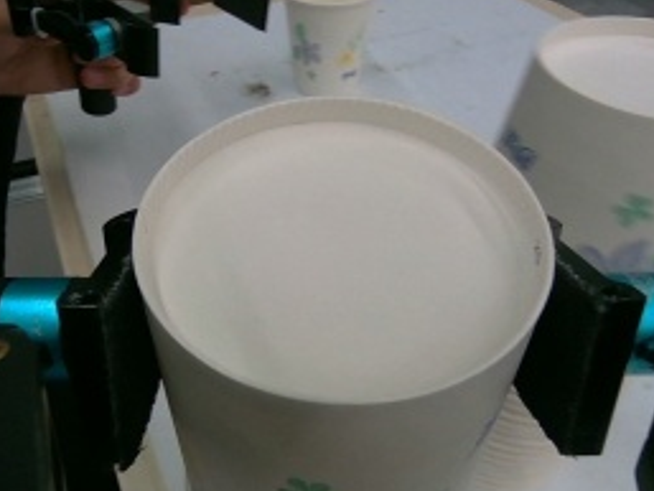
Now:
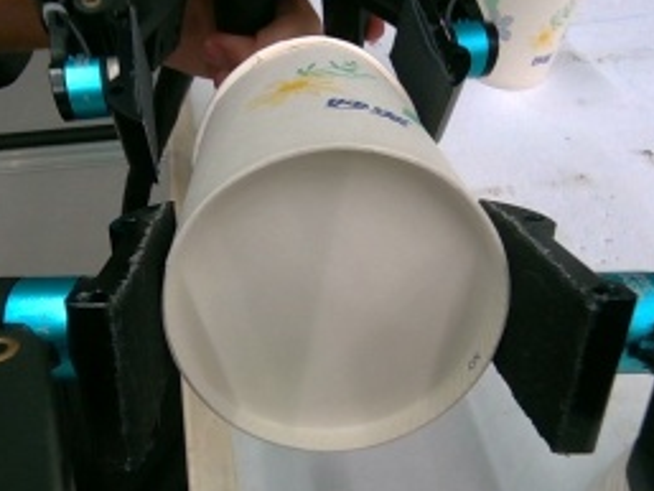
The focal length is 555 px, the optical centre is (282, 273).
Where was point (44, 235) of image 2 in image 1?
out of view
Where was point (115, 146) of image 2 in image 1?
out of view
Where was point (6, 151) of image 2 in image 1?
out of view
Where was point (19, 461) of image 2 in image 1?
on the gripper
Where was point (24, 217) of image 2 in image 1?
out of view
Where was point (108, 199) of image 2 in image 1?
out of view
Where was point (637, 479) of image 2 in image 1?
on the gripper
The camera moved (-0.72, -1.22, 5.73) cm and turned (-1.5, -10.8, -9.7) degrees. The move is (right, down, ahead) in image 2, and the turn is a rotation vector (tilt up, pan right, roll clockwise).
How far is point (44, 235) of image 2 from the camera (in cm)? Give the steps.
In image 1: out of view, so can't triangulate
Depth: about 122.0 cm
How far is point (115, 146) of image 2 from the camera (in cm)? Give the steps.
In image 1: out of view, so can't triangulate
Depth: about 144.9 cm
